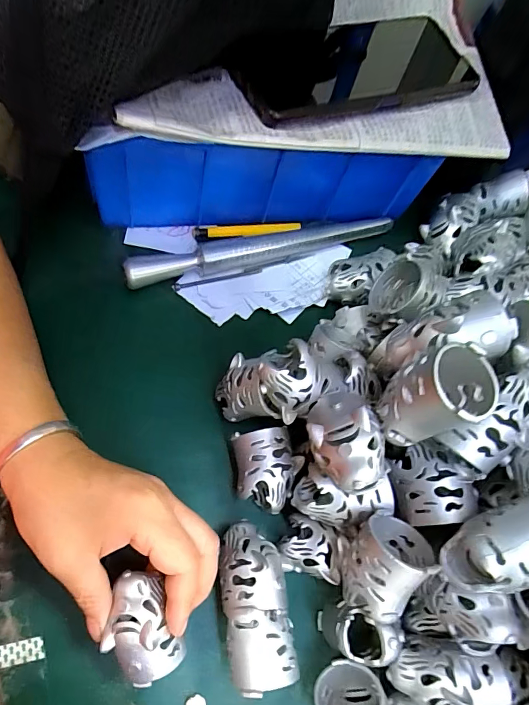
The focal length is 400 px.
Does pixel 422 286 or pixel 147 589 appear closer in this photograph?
pixel 147 589

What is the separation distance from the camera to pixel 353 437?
20.7 cm

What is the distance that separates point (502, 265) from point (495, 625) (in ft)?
0.809

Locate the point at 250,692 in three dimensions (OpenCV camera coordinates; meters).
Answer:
(-0.006, 0.179, 0.178)

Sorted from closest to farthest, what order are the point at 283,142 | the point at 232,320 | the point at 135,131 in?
the point at 135,131 < the point at 283,142 < the point at 232,320

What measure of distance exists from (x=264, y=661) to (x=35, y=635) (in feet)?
0.455

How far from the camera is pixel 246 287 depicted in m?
0.351

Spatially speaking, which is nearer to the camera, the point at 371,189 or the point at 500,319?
the point at 500,319

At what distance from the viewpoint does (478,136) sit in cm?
33.9

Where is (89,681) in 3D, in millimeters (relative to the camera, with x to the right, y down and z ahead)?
(-103, 195, 190)

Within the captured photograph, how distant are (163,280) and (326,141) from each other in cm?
14.0

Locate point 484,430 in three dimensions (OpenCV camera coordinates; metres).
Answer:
(0.108, 0.044, 0.216)

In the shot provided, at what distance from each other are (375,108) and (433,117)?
0.145 ft

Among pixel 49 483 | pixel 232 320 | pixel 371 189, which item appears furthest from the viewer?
pixel 371 189

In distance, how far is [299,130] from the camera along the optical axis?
296 millimetres

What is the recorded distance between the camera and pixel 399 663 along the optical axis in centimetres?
20.3

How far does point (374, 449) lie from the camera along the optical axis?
0.674ft

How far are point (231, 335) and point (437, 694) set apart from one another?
263mm

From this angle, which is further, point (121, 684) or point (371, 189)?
point (371, 189)

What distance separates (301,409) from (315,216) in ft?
0.681

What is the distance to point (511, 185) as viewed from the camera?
1.356 feet

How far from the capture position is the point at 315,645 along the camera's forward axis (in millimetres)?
233

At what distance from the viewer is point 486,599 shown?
0.643 ft
